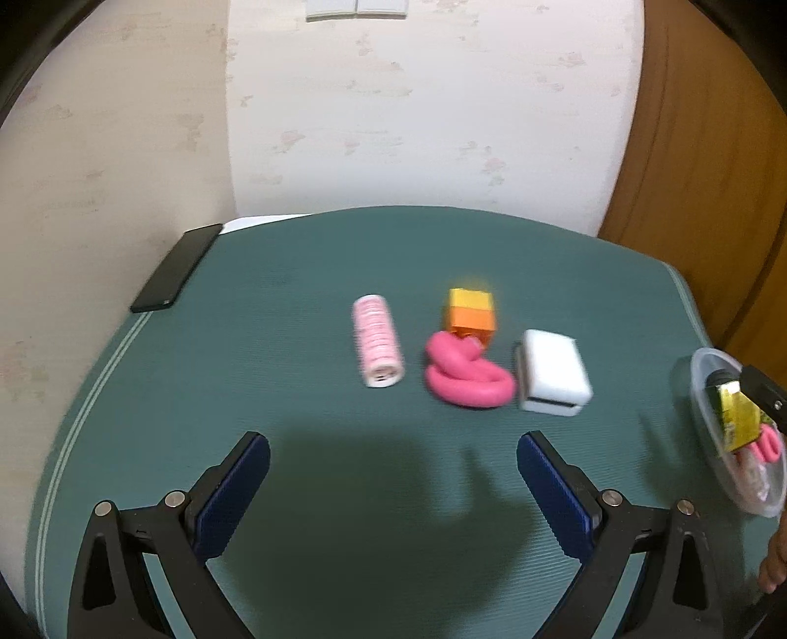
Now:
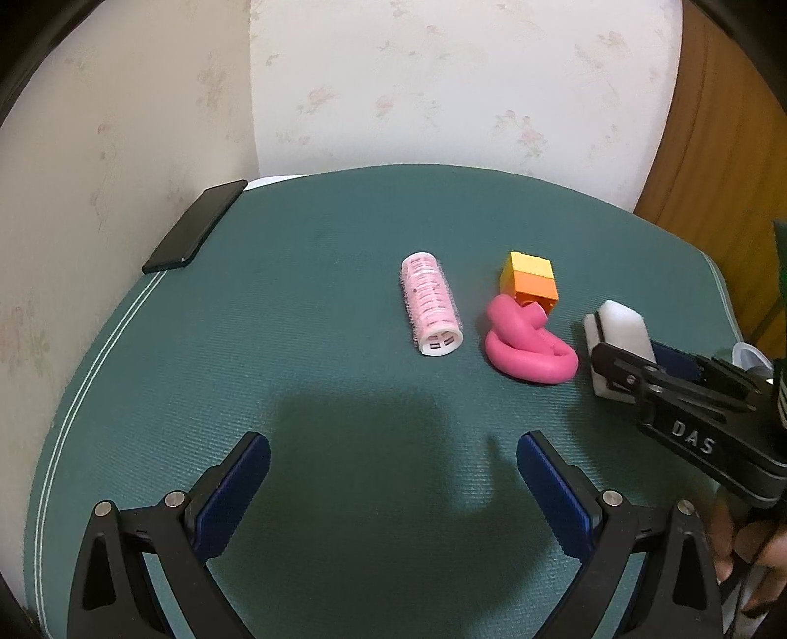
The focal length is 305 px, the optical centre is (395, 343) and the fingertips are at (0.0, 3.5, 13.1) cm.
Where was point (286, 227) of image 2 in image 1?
[256, 272]
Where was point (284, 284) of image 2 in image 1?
[253, 326]
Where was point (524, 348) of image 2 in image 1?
[460, 377]
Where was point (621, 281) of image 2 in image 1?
[573, 305]
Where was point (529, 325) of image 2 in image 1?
[464, 356]
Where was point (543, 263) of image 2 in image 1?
[483, 297]
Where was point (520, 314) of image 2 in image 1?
[456, 347]
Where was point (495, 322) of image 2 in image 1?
[432, 355]
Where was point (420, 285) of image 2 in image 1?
[368, 325]
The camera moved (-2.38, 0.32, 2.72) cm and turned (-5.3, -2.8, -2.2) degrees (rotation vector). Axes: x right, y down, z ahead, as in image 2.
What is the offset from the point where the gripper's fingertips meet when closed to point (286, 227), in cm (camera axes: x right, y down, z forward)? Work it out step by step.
In image 1: (256, 272)
Lens distortion: too large to triangulate
Depth ~ 25.6 cm
Right of the camera ~ -10.2 cm
Down from the camera ~ -10.9 cm
Offset = (right, down, depth) - fingertips = (-10.2, -10.9, 25.6) - (0.0, 3.5, 13.1) = (-10.2, -14.4, 12.5) cm
Would the fingertips close on that exact spot? no
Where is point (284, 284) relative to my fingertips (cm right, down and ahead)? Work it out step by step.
In image 1: (253, 326)
Lens distortion: too large to triangulate
Depth ~ 21.4 cm
Right of the camera ~ -8.3 cm
Down from the camera ~ -4.4 cm
Offset = (right, down, depth) - fingertips = (-8.3, -4.4, 21.4) - (0.0, 3.5, 13.1) = (-8.3, -7.9, 8.3) cm
Would the fingertips close on that exact spot? no
